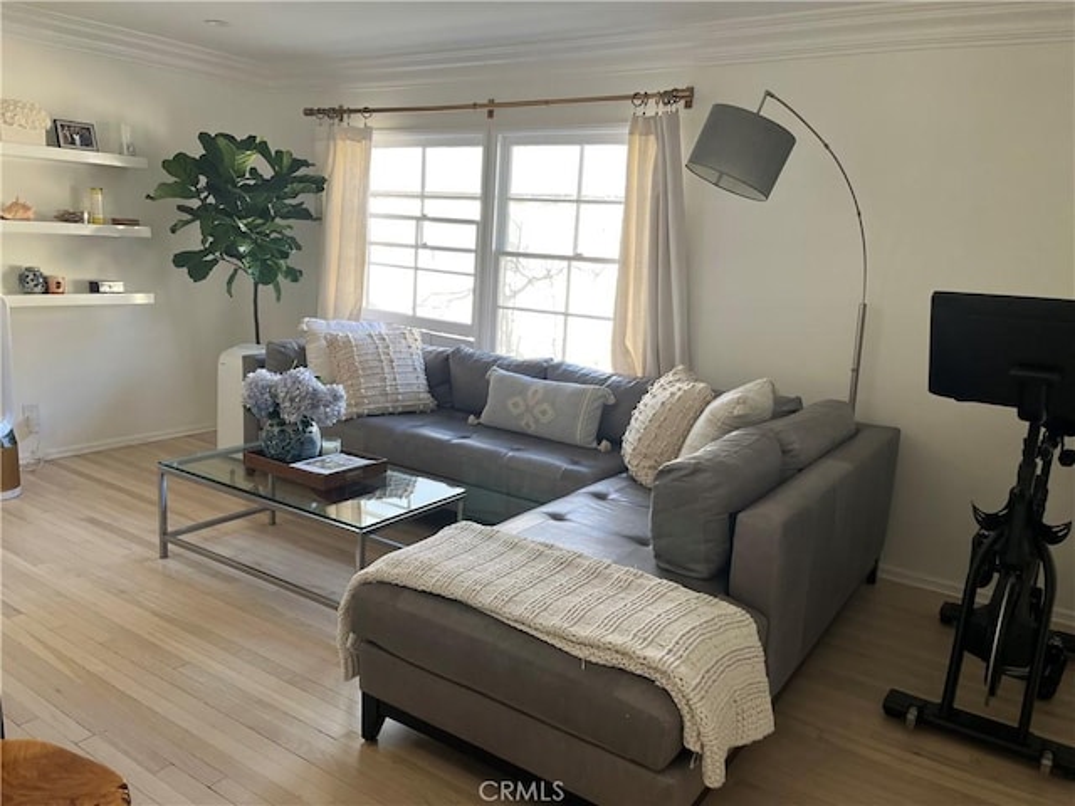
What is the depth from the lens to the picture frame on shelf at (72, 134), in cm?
453.5
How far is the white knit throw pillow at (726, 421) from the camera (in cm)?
302.9
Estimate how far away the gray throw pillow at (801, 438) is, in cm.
287.1
